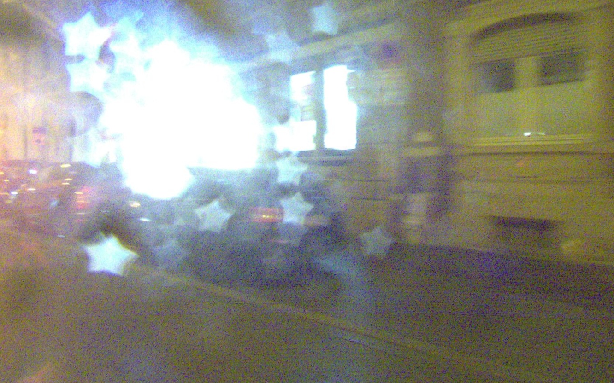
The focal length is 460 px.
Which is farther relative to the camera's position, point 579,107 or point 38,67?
point 38,67

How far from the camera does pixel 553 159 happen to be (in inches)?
266

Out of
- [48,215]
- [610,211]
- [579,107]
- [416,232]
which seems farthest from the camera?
[48,215]

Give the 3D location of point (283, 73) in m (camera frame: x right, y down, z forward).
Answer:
(-0.52, -2.63, 10.40)

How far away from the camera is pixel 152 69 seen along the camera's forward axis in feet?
47.9

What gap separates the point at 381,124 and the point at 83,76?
14060 millimetres

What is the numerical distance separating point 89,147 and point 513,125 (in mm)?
15565

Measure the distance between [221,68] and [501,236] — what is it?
821 cm

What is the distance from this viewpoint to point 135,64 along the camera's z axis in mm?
15091

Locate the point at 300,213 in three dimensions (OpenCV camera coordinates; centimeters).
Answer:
(-7, 27, 591)

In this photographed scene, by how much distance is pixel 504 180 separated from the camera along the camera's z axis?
7239 mm

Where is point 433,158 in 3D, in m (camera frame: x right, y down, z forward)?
(2.24, -0.58, 8.04)

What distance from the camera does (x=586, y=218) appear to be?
639cm

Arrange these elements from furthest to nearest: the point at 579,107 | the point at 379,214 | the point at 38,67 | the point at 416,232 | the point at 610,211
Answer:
the point at 38,67 > the point at 379,214 > the point at 416,232 > the point at 579,107 > the point at 610,211

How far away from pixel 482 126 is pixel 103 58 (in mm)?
13461

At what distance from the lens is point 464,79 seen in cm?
759

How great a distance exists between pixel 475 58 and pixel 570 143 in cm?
206

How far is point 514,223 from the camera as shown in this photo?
23.7ft

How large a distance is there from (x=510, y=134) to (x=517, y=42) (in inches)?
56.4

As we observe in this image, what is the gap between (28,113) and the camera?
73.9ft

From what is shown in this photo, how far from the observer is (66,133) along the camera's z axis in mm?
19755

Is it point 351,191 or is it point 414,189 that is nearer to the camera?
point 414,189

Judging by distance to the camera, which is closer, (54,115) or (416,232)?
(416,232)
